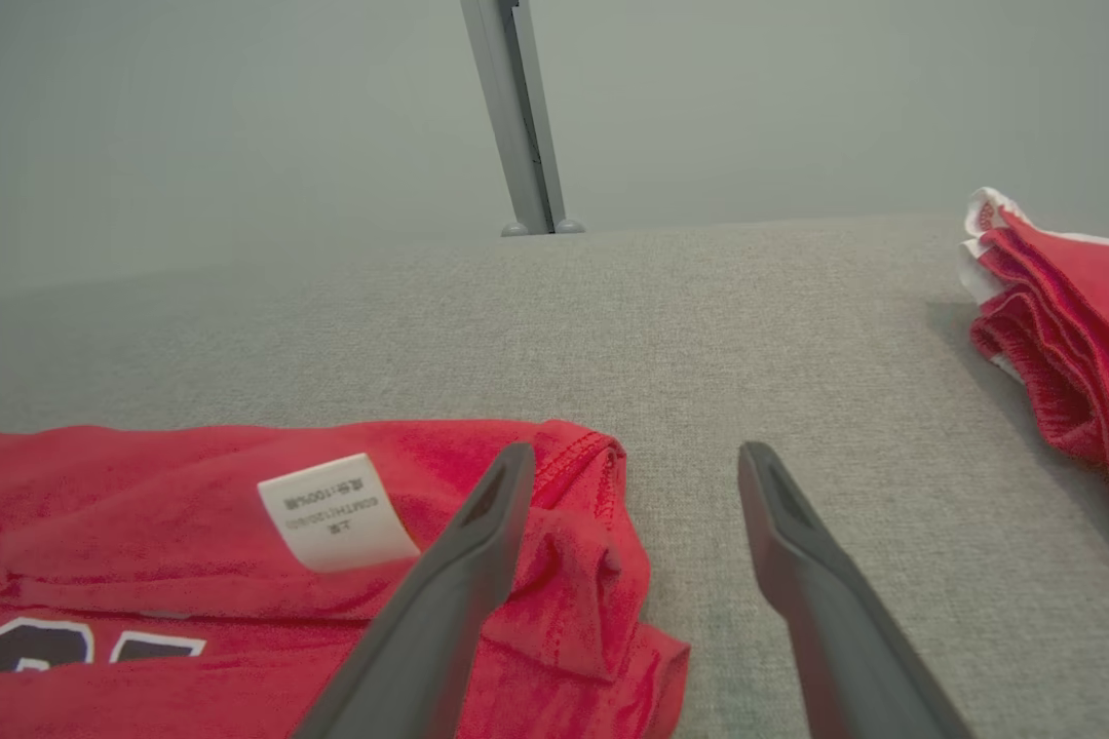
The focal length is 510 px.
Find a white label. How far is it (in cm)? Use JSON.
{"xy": [327, 501], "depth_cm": 11.3}
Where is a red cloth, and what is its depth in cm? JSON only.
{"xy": [121, 530], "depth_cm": 13.8}
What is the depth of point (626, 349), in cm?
23.2
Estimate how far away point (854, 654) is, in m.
0.064
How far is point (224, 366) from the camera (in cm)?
25.2
